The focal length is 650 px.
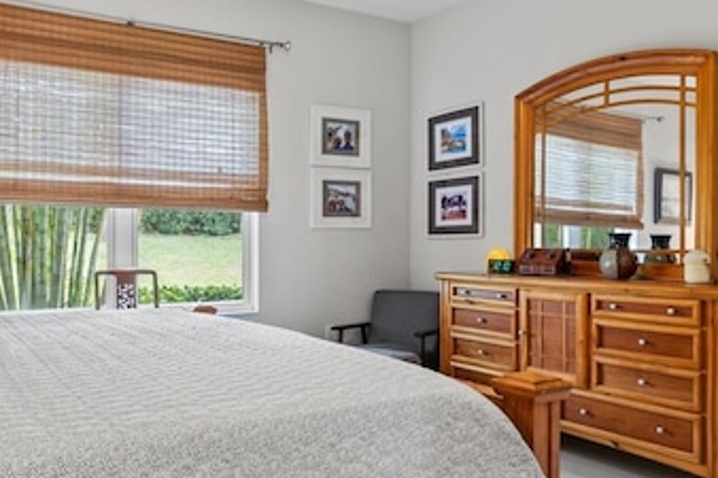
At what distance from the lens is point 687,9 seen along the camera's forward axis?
3.45 metres

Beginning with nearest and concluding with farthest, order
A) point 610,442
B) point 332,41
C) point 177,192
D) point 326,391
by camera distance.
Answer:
point 326,391, point 610,442, point 177,192, point 332,41

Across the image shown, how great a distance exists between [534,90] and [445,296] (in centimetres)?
132

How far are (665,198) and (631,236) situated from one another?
0.24m

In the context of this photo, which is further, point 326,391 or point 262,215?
point 262,215

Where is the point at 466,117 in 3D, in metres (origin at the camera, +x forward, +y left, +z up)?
(4.51, -0.69, 0.81)

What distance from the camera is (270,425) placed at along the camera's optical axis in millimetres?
1120

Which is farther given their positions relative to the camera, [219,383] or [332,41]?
[332,41]

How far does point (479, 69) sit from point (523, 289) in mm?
1629

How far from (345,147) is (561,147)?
1.38 m

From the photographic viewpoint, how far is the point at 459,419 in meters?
1.35

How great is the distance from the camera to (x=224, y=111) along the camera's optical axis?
13.1 feet

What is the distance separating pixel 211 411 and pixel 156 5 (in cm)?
324

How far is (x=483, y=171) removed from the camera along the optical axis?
4.40 meters

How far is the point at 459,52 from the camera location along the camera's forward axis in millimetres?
4578

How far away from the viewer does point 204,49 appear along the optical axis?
153 inches

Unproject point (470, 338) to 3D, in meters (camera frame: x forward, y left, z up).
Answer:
(3.90, -0.62, -0.59)

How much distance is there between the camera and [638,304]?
10.2 feet

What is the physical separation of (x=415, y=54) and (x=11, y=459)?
4.48 meters

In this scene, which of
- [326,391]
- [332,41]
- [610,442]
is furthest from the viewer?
[332,41]

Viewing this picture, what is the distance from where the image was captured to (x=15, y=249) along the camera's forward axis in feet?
11.0

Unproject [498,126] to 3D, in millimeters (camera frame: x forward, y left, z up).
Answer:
(4320, -855, 713)

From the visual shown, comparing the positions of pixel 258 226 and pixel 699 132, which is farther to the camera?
pixel 258 226
